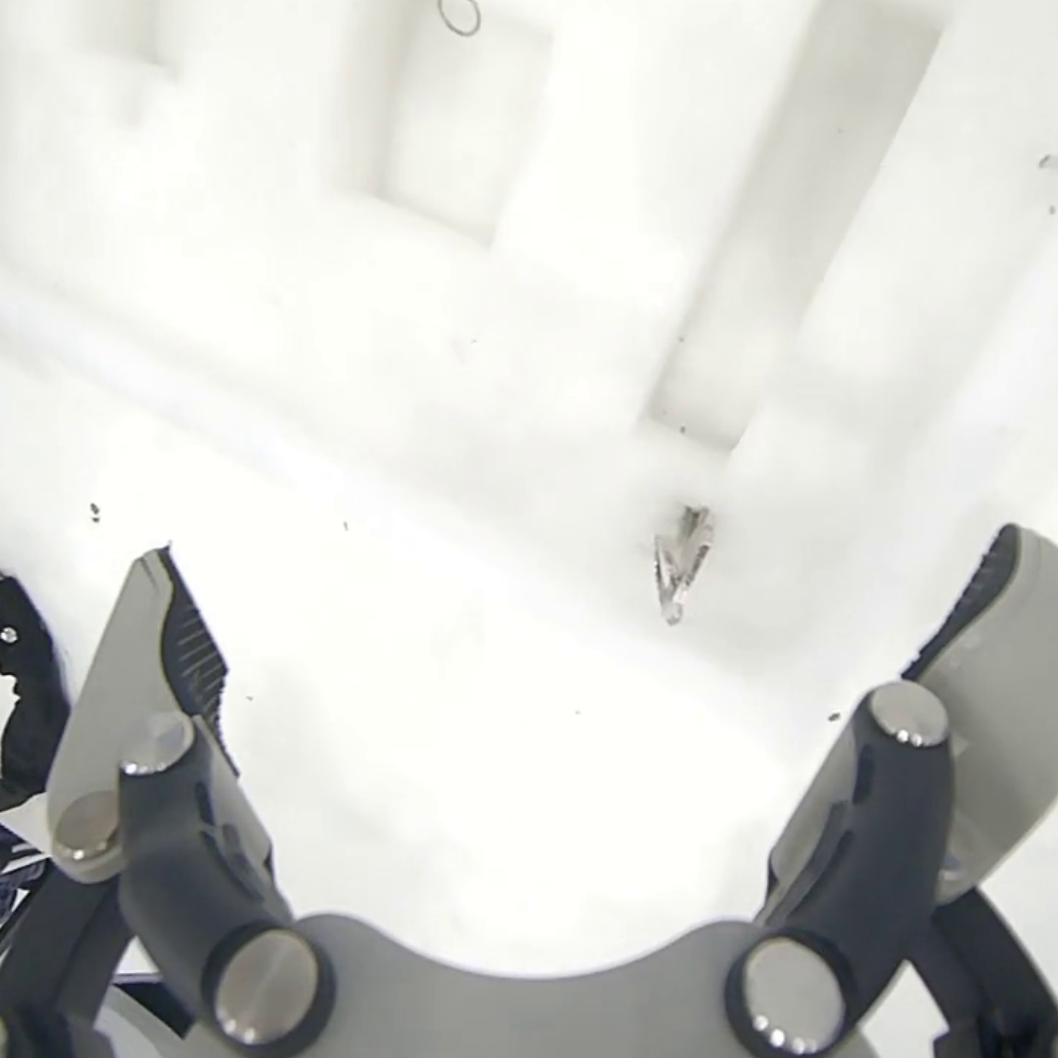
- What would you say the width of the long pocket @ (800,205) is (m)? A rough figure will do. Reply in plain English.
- Side to side, the width of the long pocket @ (800,205) is about 0.02 metres.
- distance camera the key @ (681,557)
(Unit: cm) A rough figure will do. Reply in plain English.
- The camera sees the key @ (681,557) at a depth of 17 centimetres.
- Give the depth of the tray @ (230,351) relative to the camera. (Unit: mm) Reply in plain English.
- Looking through the camera, the tray @ (230,351) is about 197 millimetres away.
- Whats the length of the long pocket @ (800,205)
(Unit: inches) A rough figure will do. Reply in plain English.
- In real life, the long pocket @ (800,205) is about 4 inches long.
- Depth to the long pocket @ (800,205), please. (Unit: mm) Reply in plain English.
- The estimated depth of the long pocket @ (800,205) from the camera is 140 millimetres.
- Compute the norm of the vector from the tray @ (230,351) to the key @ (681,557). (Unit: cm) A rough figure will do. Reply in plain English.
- Taking depth into account, the tray @ (230,351) and the key @ (681,557) are 14 centimetres apart.
